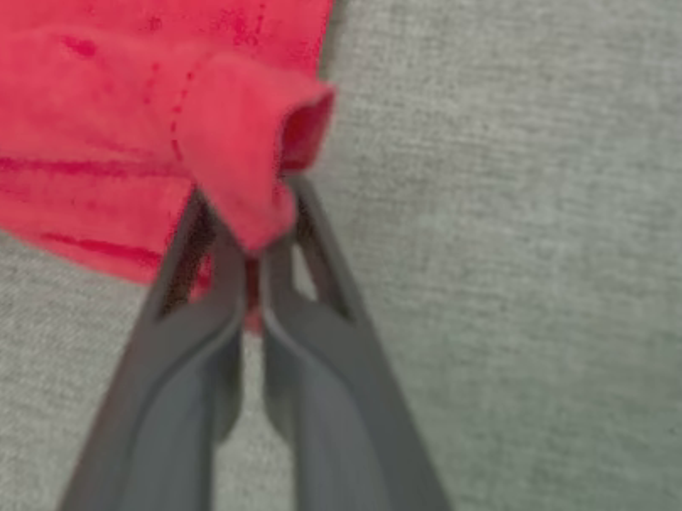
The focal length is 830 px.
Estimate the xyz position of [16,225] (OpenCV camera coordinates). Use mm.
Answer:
(-59, -5, 144)

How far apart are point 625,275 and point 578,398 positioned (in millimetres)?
21

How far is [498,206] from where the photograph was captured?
0.458 feet

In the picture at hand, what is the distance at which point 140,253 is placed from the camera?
0.460 feet

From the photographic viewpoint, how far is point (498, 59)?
0.473 feet

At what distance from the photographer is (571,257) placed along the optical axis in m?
0.138

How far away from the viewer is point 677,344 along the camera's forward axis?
135 millimetres

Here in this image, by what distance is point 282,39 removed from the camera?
143 millimetres

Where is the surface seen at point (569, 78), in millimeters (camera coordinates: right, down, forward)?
(39, -30, 143)

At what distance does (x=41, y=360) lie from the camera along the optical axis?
0.465 feet

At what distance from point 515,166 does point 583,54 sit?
23 millimetres

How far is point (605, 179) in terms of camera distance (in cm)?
13.9

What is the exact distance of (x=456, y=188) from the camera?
14.1 centimetres

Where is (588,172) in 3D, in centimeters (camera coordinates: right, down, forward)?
(4.0, -1.4, 14.0)
